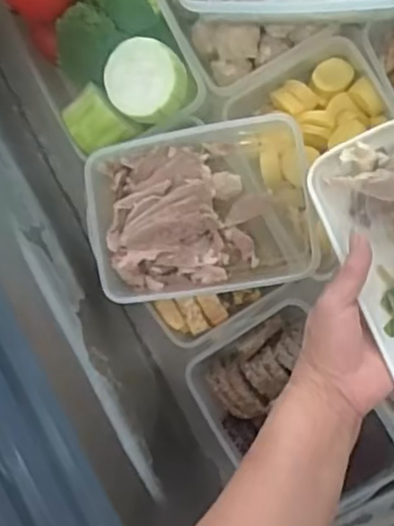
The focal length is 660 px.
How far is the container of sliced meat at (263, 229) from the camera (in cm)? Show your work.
Endpoints: (88, 230), (307, 193)
Physical size ~ 18.9 cm
Size in pixels = sqrt((307 - 88)**2 + (230 - 193)**2) = 222 px
Distance from the camera = focal length * physical size / size in pixels = 660 * 18.9 / 222 = 56.2 cm
